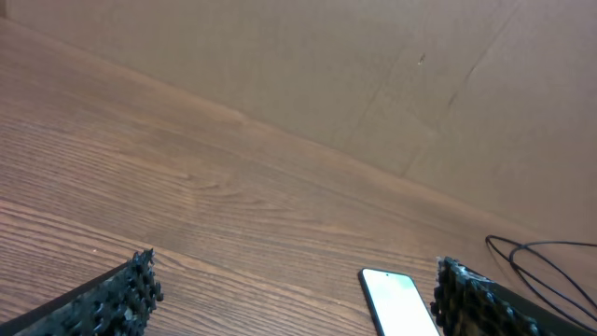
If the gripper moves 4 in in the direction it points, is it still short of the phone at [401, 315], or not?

Yes.

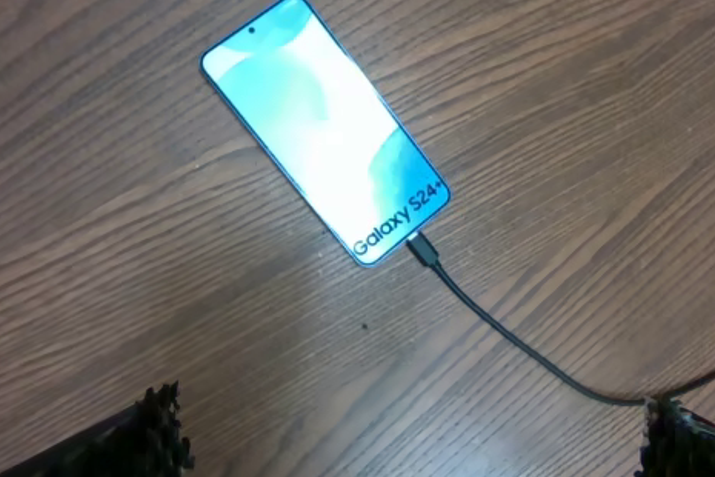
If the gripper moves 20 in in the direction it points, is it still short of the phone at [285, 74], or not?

No.

